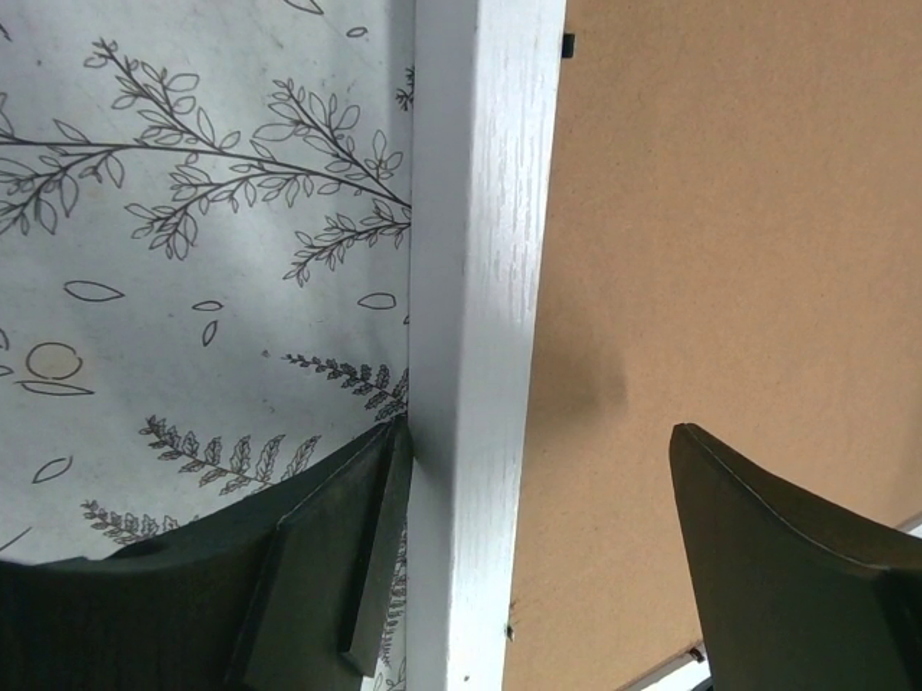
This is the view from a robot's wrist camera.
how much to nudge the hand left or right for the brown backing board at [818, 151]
Laterally, the brown backing board at [818, 151] lies away from the gripper tips by 3.2 in right.

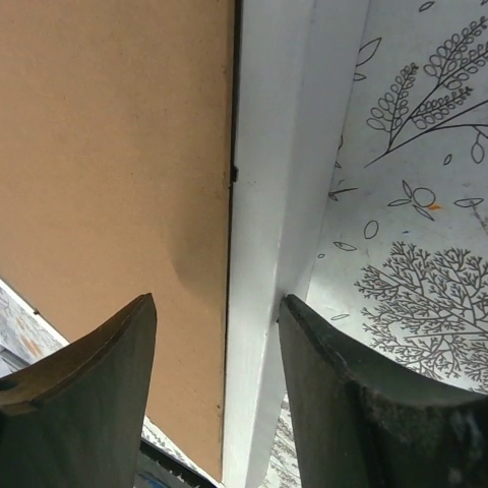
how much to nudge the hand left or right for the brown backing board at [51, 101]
Laterally, the brown backing board at [51, 101] lies away from the gripper tips by 2.5 in left.

